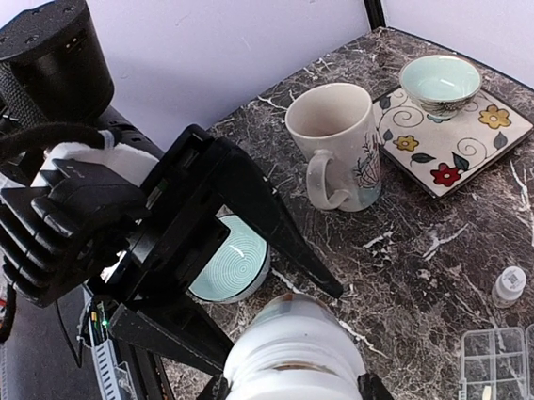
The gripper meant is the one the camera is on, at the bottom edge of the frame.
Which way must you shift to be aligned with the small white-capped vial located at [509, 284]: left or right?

My answer: right.

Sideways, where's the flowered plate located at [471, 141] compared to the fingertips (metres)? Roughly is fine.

About 0.24 m right.

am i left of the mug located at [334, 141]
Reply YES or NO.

YES

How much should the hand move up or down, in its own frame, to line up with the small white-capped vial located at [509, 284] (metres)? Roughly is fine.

Move 0.07 m down.

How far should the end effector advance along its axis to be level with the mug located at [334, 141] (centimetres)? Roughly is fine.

24 cm from the fingertips.

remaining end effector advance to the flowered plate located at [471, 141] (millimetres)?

Looks like 336 mm.

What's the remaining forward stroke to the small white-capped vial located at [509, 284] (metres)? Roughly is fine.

Roughly 0.14 m ahead of the tips.

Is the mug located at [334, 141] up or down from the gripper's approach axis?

It's up.

